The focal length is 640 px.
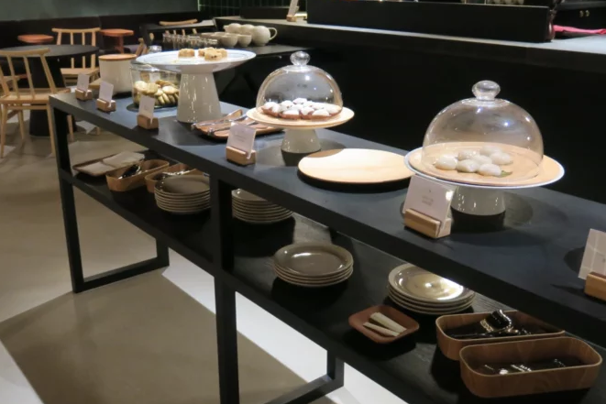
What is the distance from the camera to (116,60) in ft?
8.38

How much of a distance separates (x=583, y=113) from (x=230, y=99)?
2.22 metres

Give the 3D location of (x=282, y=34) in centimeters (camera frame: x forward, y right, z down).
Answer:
(438, -14, -115)

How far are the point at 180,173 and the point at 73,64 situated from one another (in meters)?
4.73

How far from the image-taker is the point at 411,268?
1.68 meters

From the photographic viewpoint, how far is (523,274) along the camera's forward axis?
108 cm

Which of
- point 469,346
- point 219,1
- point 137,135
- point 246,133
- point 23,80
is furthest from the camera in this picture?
point 219,1

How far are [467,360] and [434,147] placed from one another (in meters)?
0.49

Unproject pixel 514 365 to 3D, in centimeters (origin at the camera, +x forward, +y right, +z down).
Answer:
(133, 43, 33)

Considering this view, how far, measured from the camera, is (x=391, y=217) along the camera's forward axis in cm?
131

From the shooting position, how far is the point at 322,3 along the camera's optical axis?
4334mm

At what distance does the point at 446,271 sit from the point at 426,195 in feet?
0.53

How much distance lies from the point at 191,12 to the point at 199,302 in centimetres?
722

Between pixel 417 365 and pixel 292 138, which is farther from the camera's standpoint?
pixel 292 138

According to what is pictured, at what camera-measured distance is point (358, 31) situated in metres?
3.89

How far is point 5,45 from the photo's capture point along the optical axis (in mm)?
7720

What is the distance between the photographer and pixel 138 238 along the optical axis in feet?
11.4

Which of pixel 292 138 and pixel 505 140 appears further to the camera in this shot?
pixel 292 138

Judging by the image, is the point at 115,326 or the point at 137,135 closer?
the point at 137,135

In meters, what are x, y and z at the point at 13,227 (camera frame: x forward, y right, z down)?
(3.59, -1.65, 0.15)

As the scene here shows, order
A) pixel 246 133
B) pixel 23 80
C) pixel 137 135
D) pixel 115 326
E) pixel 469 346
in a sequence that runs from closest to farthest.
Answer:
pixel 469 346 < pixel 246 133 < pixel 137 135 < pixel 115 326 < pixel 23 80

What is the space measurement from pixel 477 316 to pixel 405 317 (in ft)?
0.51

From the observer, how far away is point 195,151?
1.79m
